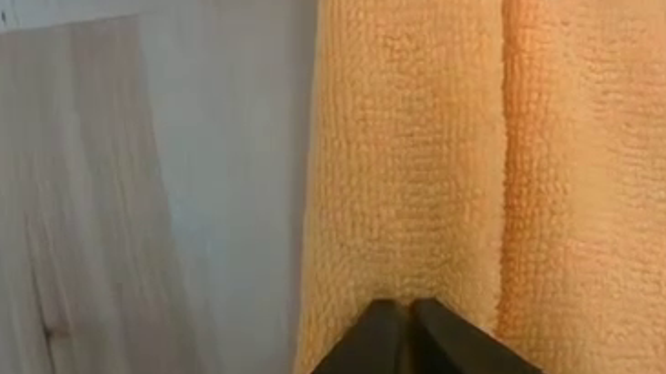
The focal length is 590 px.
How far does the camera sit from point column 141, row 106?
about 11.4 centimetres
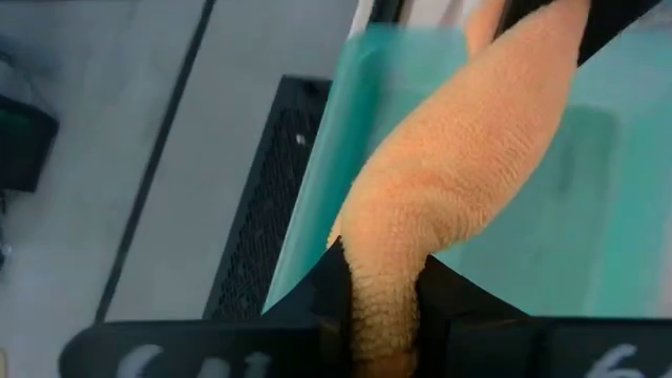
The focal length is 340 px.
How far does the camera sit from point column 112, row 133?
about 166.1 centimetres
